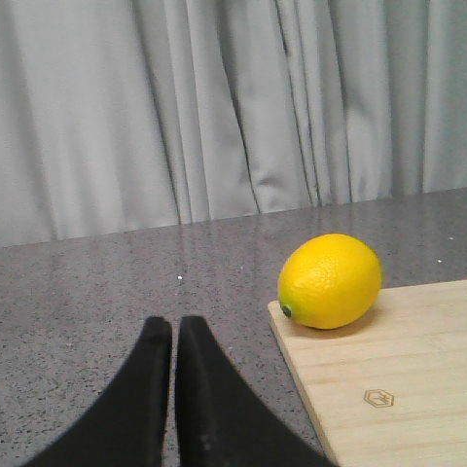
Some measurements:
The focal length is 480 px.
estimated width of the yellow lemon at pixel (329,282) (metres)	0.076
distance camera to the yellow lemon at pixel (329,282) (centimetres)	34.3
